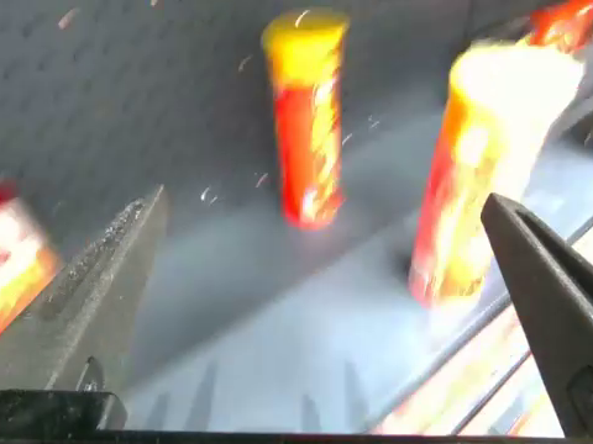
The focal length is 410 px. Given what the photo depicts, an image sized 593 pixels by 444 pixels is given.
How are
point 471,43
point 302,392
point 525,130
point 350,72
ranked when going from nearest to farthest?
1. point 525,130
2. point 302,392
3. point 350,72
4. point 471,43

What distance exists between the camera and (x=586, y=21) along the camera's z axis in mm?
783

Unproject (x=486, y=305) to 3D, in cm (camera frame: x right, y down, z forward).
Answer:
(17.9, 7.9, 38.0)

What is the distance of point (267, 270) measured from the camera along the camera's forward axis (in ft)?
1.341

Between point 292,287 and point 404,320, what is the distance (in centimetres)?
10.8

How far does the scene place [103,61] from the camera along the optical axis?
1.077 ft

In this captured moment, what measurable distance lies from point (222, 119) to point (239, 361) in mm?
246

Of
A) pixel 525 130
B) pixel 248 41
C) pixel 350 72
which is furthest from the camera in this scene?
pixel 350 72

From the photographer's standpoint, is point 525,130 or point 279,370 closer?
point 525,130

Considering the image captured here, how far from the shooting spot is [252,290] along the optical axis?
388mm

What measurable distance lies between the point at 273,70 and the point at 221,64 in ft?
0.218

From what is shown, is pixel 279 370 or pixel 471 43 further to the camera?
pixel 471 43

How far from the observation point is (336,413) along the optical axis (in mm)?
296

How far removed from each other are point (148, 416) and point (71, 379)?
264 mm

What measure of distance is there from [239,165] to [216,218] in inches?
2.67

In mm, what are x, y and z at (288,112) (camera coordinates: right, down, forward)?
(-8, -102, 381)

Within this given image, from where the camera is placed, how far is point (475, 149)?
258 mm

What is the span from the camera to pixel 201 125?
1.362 ft

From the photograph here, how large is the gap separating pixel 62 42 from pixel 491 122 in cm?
31.0

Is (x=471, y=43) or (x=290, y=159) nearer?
(x=290, y=159)

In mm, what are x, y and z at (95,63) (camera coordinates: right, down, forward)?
(-163, -129, 325)

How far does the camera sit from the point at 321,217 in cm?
46.5

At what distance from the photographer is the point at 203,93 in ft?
1.309
